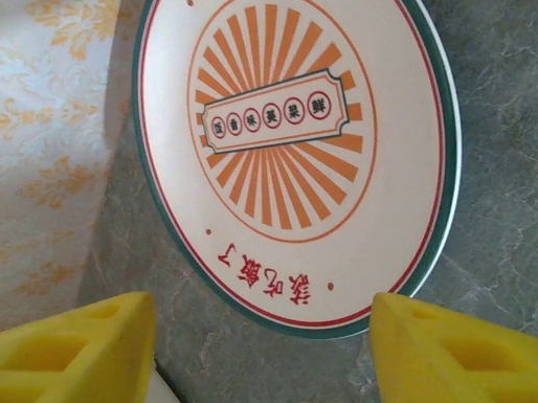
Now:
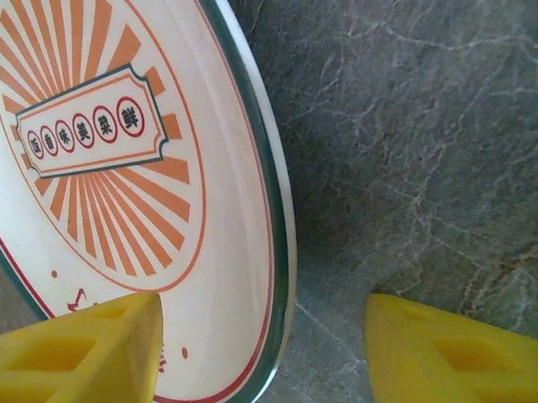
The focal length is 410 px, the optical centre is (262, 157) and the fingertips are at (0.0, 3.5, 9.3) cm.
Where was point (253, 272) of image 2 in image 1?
[412, 215]
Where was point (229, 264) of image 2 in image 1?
[386, 211]
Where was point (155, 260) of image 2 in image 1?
[314, 214]
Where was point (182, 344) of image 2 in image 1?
[329, 280]
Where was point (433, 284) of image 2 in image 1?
out of view
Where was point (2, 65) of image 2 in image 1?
[204, 68]
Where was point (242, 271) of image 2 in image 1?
[397, 215]
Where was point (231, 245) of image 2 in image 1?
[391, 196]
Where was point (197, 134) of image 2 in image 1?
[377, 116]
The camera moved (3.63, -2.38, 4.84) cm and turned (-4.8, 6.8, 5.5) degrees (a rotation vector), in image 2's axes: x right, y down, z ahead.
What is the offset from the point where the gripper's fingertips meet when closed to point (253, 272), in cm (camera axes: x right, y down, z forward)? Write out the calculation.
In image 1: (412, 215)
Lens distortion: small
Corrected for the turn = (412, 215) rotated by (4.8, -6.8, -5.5) degrees = (361, 167)
Parallax in x = 361 - 253 = 108 px
Pixels from centre = 361 - 262 = 99 px
Depth = (focal length * move right - pixels from centre * move ahead) / parallax = (410 * 3.63 - 99 * 4.84) / 108 = (1488.3 - 479.16) / 108 = 1009.14 / 108 = 9.3 cm
Right of the camera = (x - centre x) * depth / focal length = (253 - 262) * 9.3 / 410 = -0.2 cm
Down from the camera = (y - centre y) * depth / focal length = (272 - 157) * 9.3 / 410 = 2.6 cm
Offset = (right, down, depth) - fingertips = (-0.2, 2.6, 9.3) - (0.0, 3.5, 9.3) = (-0.2, -0.9, 0.0) cm
Would the fingertips close on that exact spot? yes
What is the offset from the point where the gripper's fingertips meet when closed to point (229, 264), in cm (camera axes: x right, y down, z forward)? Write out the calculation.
In image 1: (386, 211)
Lens distortion: small
Corrected for the turn = (386, 211) rotated by (4.8, -6.8, -5.5) degrees = (337, 166)
Parallax in x = 337 - 229 = 108 px
Pixels from centre = 337 - 262 = 75 px
Depth = (focal length * move right - pixels from centre * move ahead) / parallax = (410 * 3.63 - 75 * 4.84) / 108 = (1488.3 - 363) / 108 = 1125.3 / 108 = 10.4 cm
Right of the camera = (x - centre x) * depth / focal length = (229 - 262) * 10.4 / 410 = -0.8 cm
Down from the camera = (y - centre y) * depth / focal length = (264 - 157) * 10.4 / 410 = 2.7 cm
Offset = (right, down, depth) - fingertips = (-0.8, 2.7, 10.4) - (0.0, 3.5, 9.3) = (-0.8, -0.8, 1.1) cm
Would the fingertips close on that exact spot? maybe
